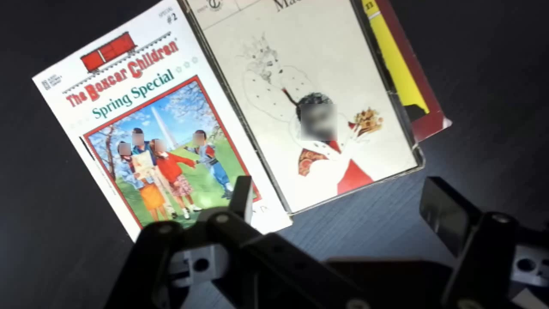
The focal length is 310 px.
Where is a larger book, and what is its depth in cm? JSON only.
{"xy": [195, 95], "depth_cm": 24.9}
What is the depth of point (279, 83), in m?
0.246
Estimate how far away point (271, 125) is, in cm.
25.2
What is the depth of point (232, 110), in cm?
25.0
